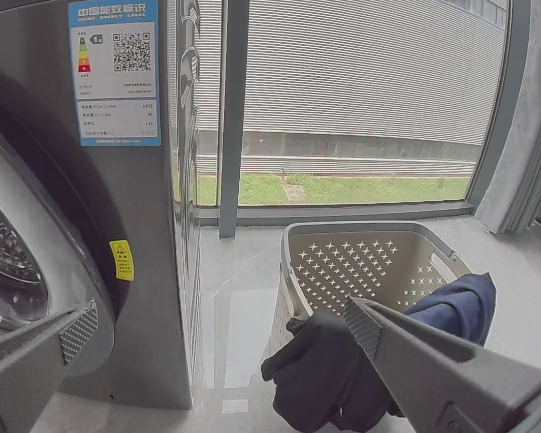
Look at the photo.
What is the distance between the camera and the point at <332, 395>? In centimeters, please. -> approx. 38.0 cm
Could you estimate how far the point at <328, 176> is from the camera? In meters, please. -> approx. 1.202 m
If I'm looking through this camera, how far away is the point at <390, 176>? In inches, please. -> approx. 50.8 in
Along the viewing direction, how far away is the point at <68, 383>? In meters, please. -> approx. 0.408 m
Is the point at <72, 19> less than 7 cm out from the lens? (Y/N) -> N
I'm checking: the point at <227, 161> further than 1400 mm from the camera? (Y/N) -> N
